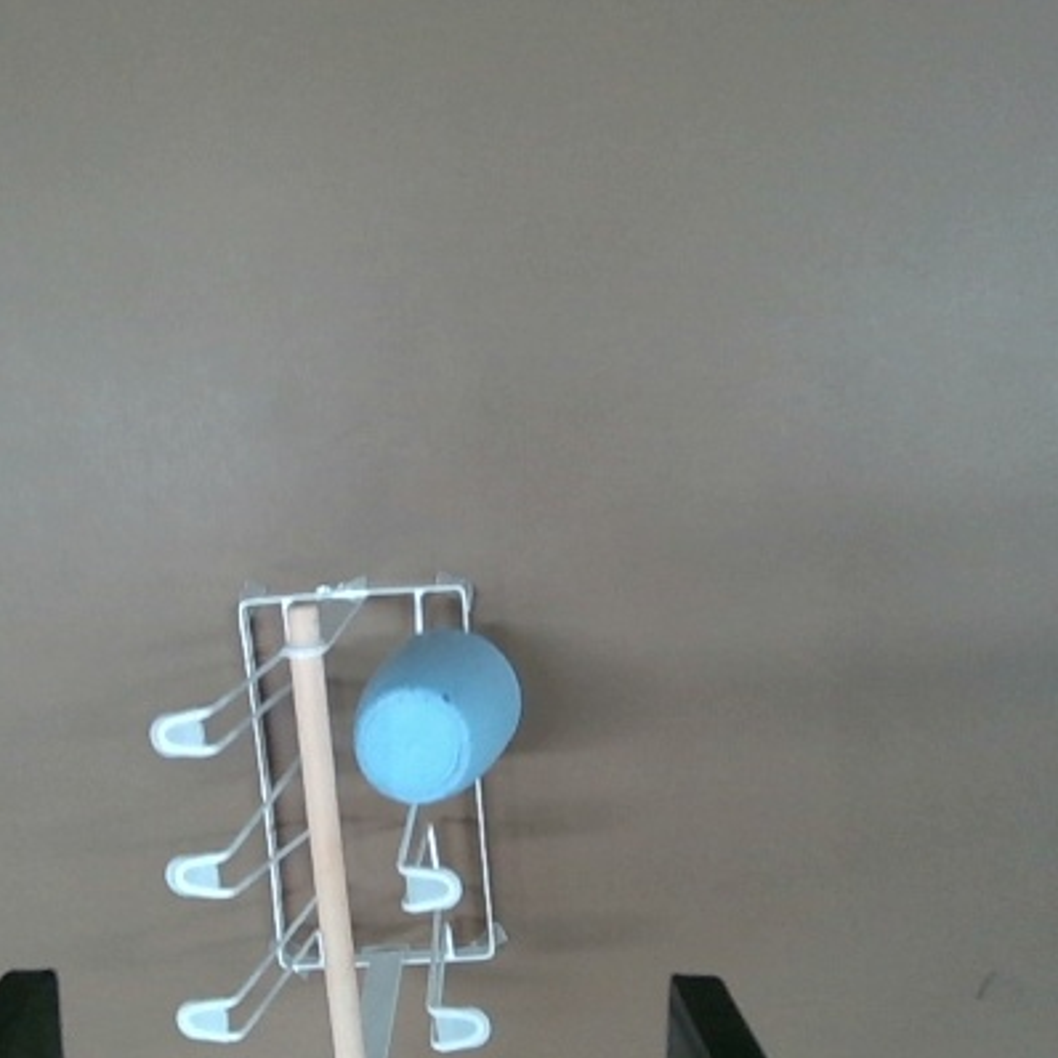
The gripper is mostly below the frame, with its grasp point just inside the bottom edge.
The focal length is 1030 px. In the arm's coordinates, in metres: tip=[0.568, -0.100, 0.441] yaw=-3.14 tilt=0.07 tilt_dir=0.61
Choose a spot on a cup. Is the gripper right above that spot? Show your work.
Cup: pixel (434, 716)
Going straight down, the gripper lands at: (445, 704)
Offset right in the picture ~ -0.005 m
Offset up in the picture ~ -0.005 m
Picture right, in the arm's axes = (cos(yaw), sin(yaw)) = (cos(-3.14), sin(-3.14)) = (-1.000, -0.002)
Picture up, in the arm's axes = (-sin(yaw), cos(yaw)) = (0.002, -1.000)
Move = offset right * picture right + offset up * picture up = -0.005 * (-1.000, -0.002) + (-0.005) * (0.002, -1.000) = (0.005, 0.005) m
New position = tip + move = (0.568, -0.100) + (0.005, 0.005) = (0.573, -0.095) m
Length of the move = sqrt(0.005**2 + 0.005**2) = 0.007 m
Lined up (within 0.02 m)? 0.007 < 0.02, so yes
